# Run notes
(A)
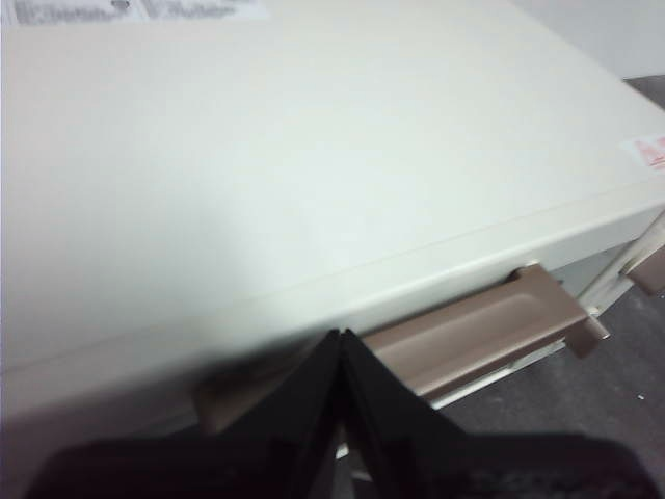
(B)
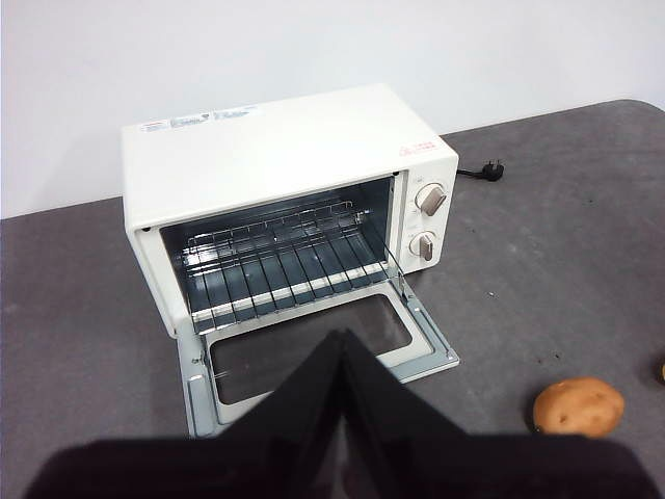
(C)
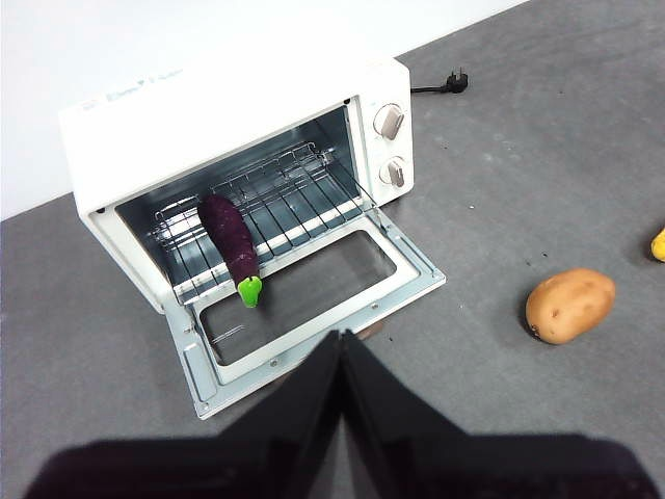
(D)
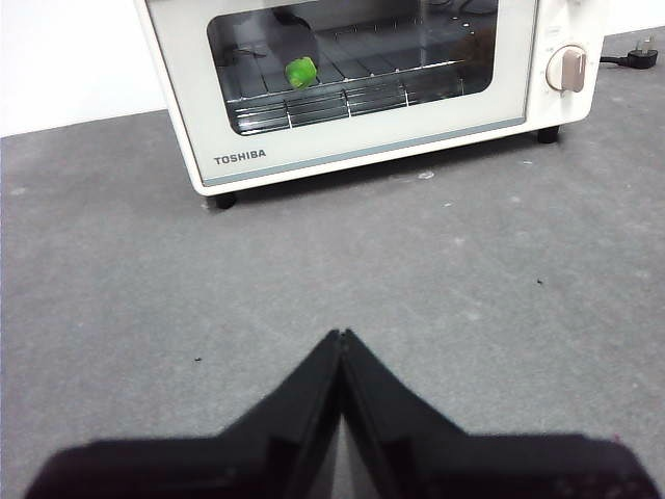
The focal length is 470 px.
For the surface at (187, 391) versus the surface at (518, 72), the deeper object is the surface at (518, 72).
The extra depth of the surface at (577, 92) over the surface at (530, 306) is 0.116 m.
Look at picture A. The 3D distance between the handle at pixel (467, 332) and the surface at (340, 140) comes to 0.089 m.
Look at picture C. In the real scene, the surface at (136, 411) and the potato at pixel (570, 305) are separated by 0.467 m, point to point.
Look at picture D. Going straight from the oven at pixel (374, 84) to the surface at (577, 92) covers 0.174 m.
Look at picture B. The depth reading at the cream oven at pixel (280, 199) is 0.485 m.
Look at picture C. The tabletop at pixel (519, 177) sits 0.657 m from the camera.
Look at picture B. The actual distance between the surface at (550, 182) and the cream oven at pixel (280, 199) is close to 0.562 m.
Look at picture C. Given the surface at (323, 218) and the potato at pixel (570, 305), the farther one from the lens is the surface at (323, 218).
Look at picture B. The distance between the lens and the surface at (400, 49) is 0.814 m.
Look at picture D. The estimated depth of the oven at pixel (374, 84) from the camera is 0.387 m.
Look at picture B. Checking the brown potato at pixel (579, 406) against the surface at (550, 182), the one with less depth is the brown potato at pixel (579, 406).
